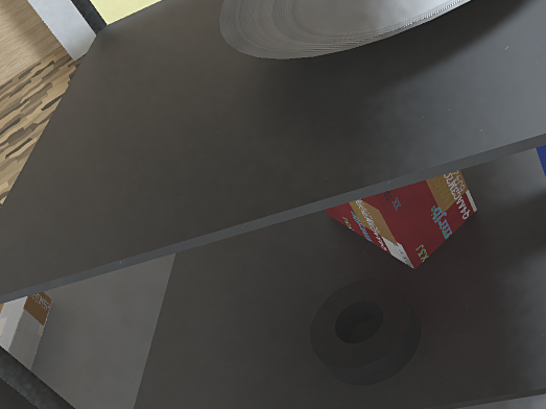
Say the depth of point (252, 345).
49.3 cm
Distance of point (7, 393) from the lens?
51.4 cm
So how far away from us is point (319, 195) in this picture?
29.9 cm
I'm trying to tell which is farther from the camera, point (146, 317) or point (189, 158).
point (146, 317)
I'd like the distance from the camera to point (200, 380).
49.3 cm
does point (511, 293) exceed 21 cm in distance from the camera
yes
